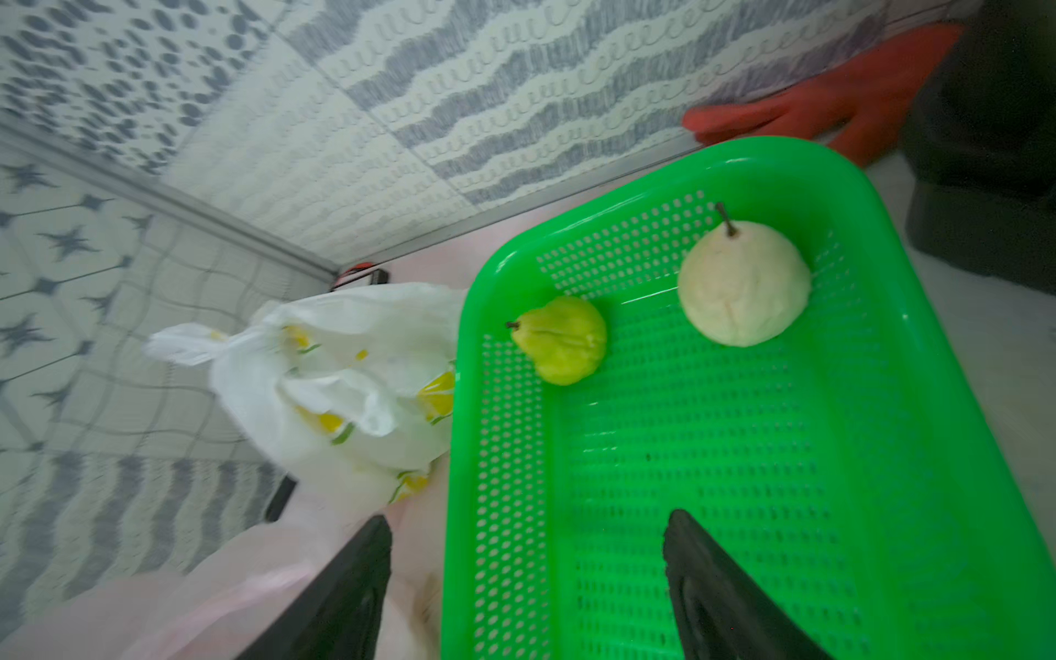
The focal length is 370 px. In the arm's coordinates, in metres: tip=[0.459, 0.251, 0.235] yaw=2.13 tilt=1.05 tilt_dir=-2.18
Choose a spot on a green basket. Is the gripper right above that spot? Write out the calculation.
Green basket: pixel (819, 441)
Spot straight below the gripper: (699, 526)
Error right in the picture ≈ 0.078 m
Error up in the picture ≈ 0.044 m
Picture right, in the arm's axes = (cos(yaw), sin(yaw)) = (cos(2.13), sin(2.13)) = (-0.531, 0.848)
Picture up, in the arm's axes = (-sin(yaw), cos(yaw)) = (-0.848, -0.531)
Move = error right × picture right + error up × picture up = 0.078 × (-0.531, 0.848) + 0.044 × (-0.848, -0.531) = (-0.079, 0.043) m
Target = tip + move = (0.459, 0.251) + (-0.079, 0.043) = (0.380, 0.294) m
Length of the move = √((-0.079)² + 0.043²) = 0.090 m
Lined up (within 0.02 m)? 0.090 ≥ 0.02, so no
